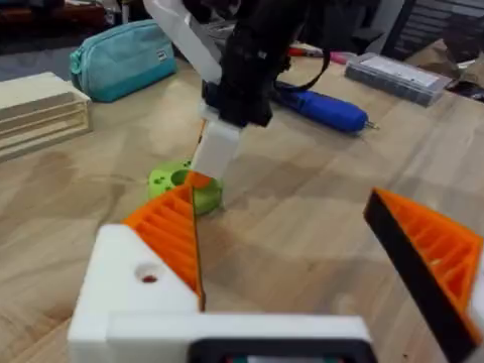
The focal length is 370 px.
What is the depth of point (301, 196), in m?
0.470
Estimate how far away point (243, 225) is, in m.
0.415
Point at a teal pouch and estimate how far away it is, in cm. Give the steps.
Position in the image: (123, 59)
Edges: (107, 31), (134, 90)
Span in the image = √((134 - 107)² + (90 - 31)²) = 65 px
Actual span ≈ 10.3 cm
Depth = focal length · actual span / span in the image = 370 · 10.3 / 65 = 58.6 cm
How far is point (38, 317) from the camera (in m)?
0.301
